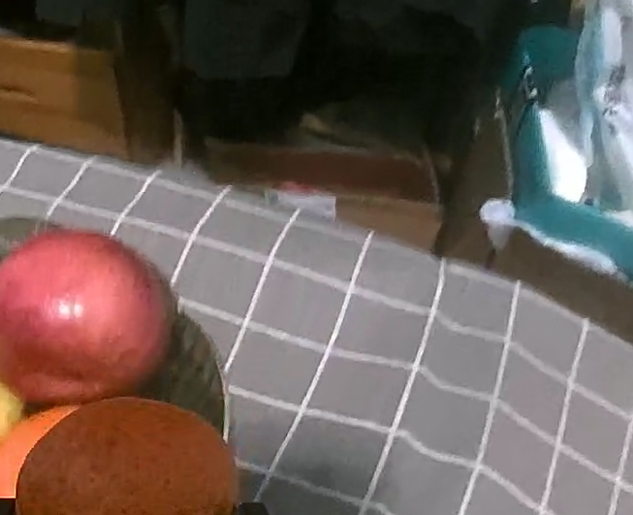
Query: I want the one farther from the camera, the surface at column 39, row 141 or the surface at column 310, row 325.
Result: the surface at column 39, row 141
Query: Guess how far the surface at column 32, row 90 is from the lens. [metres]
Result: 0.753 meters
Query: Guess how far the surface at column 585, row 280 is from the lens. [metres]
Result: 0.431 meters
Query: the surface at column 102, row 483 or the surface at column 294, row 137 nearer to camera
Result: the surface at column 102, row 483
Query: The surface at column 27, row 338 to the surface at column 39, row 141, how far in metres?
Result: 0.733 meters
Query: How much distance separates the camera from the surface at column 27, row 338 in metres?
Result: 0.184 meters
